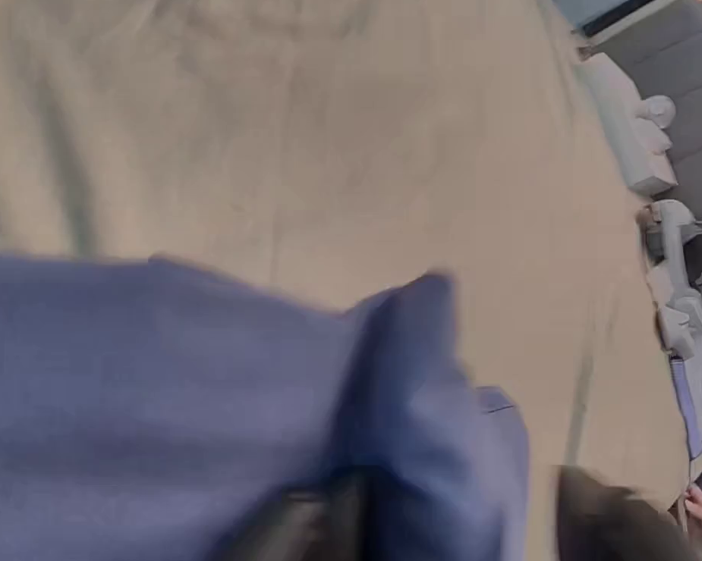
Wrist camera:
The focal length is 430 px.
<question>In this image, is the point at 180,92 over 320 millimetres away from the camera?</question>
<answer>no</answer>
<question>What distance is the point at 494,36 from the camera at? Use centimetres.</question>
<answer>Around 47.2 centimetres.</answer>
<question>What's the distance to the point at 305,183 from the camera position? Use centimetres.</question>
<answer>Around 21.6 centimetres.</answer>
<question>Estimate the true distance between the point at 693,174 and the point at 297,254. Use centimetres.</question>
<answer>About 92.5 centimetres apart.</answer>
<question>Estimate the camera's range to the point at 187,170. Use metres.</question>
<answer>0.178 metres from the camera.</answer>
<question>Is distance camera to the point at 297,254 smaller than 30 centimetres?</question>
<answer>yes</answer>
